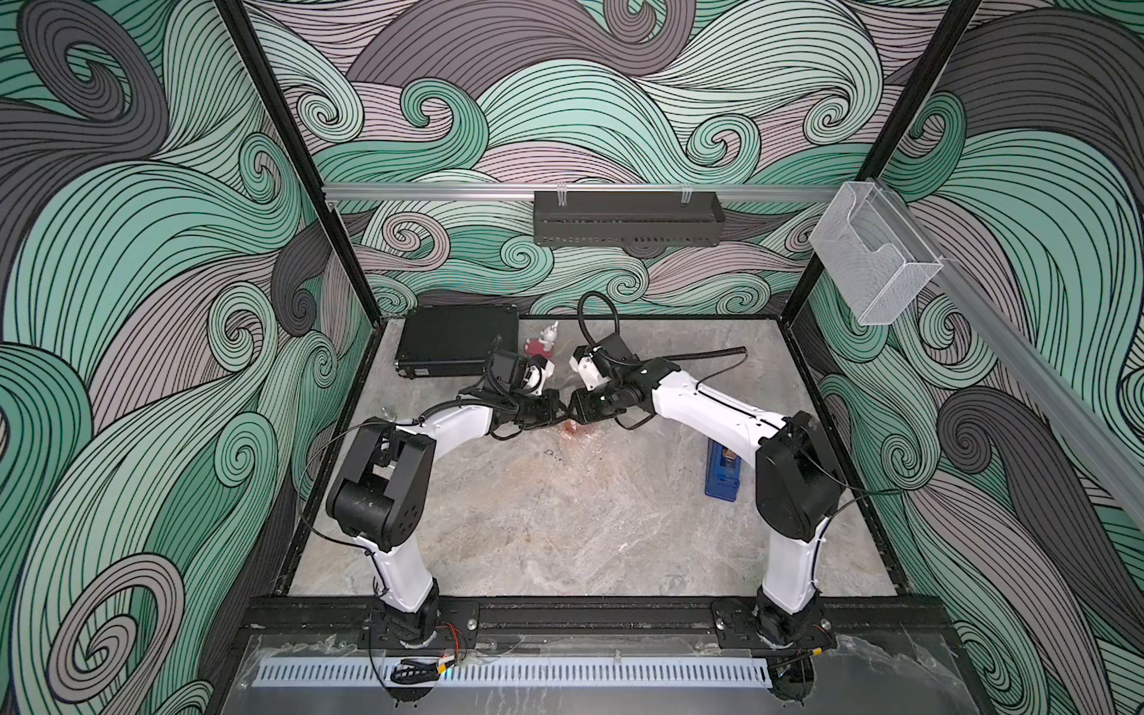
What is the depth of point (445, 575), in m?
0.805
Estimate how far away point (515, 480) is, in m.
0.924
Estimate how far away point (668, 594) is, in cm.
78.5
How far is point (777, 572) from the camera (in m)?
0.611
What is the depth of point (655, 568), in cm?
81.2
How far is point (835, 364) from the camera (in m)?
1.071
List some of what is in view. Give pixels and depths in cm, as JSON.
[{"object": "white slotted cable duct", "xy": [269, 671], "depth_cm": 70.9}, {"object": "black hard case", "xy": [431, 343], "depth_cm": 116.3}, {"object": "black base rail", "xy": [270, 624], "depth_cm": 76.1}]
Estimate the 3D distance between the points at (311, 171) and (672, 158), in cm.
77.4
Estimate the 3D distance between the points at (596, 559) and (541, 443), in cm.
27.2
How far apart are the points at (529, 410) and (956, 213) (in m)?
0.822
